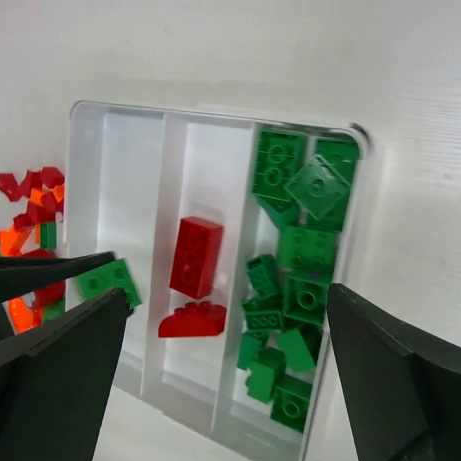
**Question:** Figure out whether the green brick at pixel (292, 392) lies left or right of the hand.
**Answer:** Going by the photo, right.

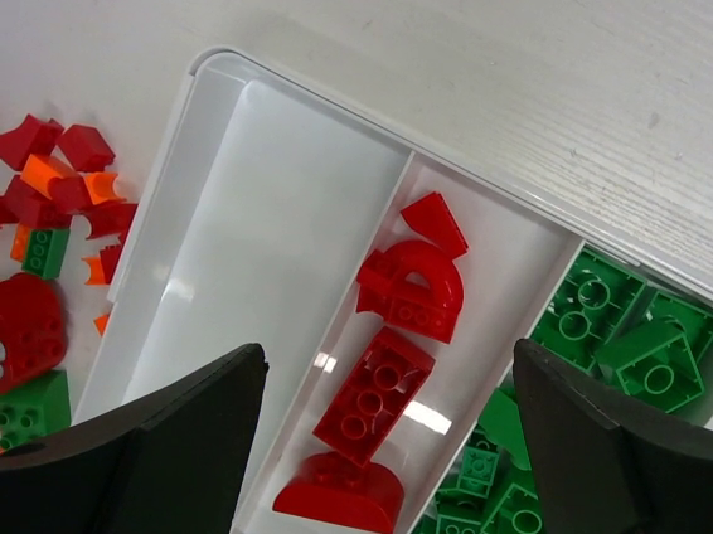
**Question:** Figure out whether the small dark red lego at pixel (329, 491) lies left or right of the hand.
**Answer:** Going by the photo, left.

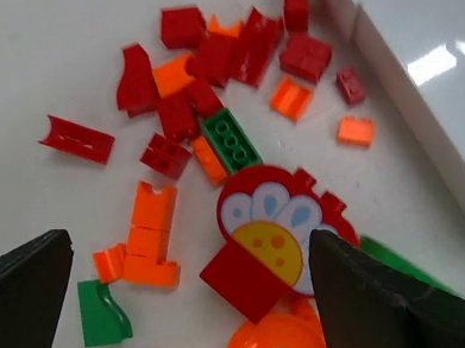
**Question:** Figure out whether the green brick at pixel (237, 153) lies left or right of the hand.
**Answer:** Going by the photo, right.

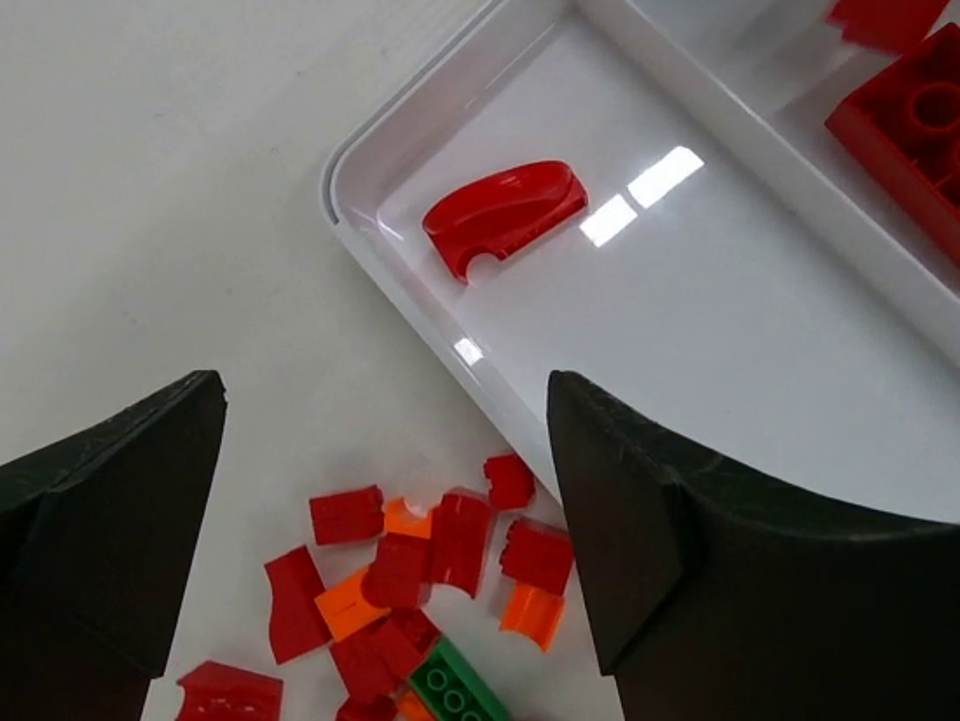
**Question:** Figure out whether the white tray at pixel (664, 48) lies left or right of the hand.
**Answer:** Going by the photo, right.

